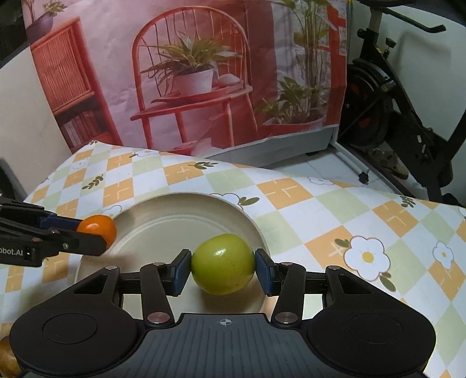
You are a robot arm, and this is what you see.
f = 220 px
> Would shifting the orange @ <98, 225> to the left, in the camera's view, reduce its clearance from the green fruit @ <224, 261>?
no
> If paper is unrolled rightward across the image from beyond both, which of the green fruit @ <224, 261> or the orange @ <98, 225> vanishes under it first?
the orange
